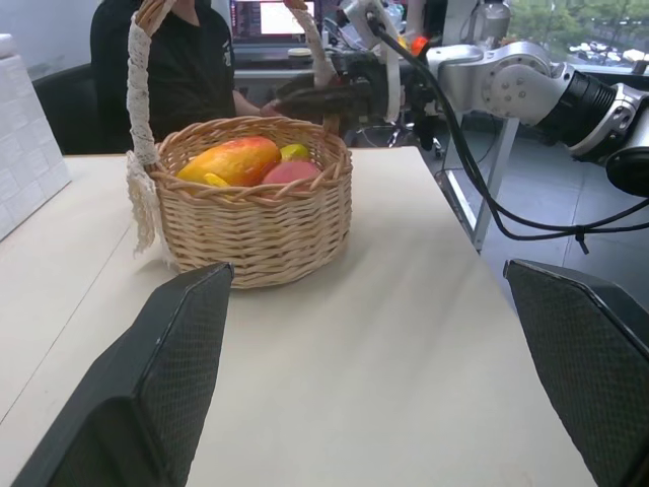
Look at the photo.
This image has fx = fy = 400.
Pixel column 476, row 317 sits 33.6 cm from the camera.
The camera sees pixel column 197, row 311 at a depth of 7.6 cm.
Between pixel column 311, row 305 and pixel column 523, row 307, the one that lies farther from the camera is pixel column 311, row 305.
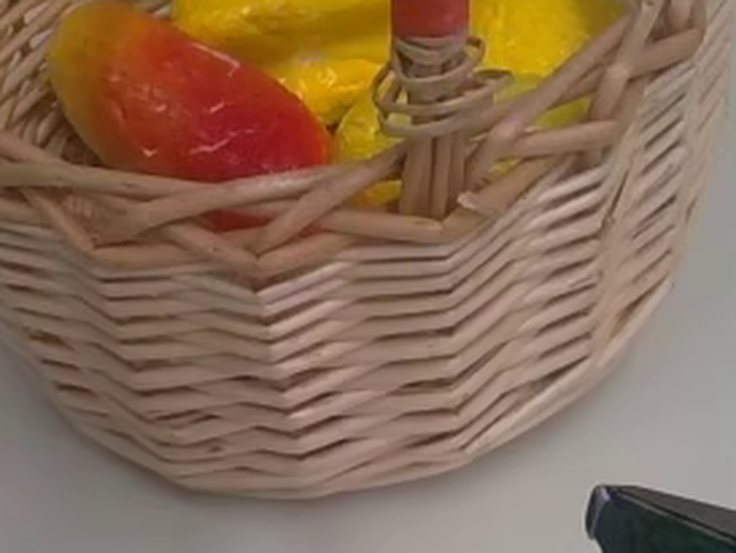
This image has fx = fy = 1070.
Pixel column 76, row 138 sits 31.7 cm from the camera.
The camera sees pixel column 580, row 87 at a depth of 20.3 cm.
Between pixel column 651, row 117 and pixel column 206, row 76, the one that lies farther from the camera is pixel column 206, row 76.
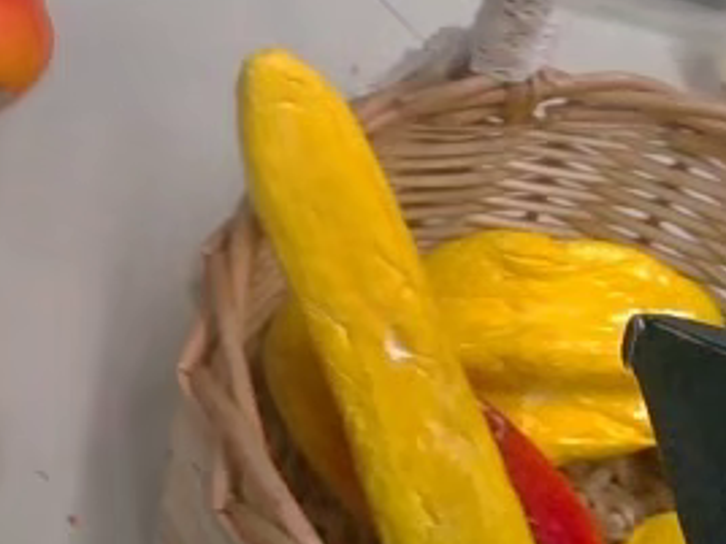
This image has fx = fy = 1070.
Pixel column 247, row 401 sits 21.0 cm from the camera.
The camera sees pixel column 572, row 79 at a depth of 29.5 cm.
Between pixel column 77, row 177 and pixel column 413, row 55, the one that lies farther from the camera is pixel column 77, row 177.
